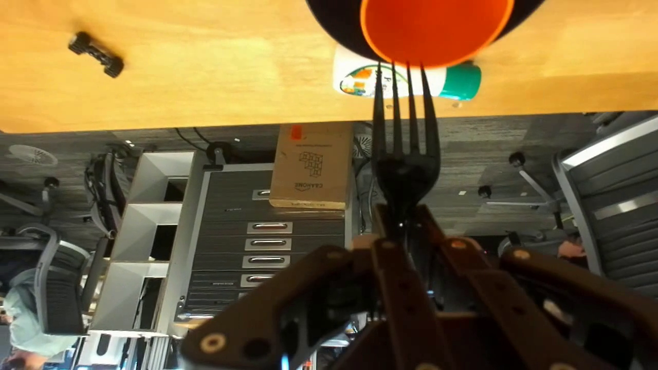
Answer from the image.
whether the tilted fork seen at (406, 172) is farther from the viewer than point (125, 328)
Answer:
no
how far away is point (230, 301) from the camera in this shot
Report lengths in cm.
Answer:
155.2
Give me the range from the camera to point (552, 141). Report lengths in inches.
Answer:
71.4
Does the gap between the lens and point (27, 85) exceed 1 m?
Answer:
no
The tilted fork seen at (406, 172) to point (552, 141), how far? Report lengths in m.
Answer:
1.966
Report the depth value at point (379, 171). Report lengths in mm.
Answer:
157
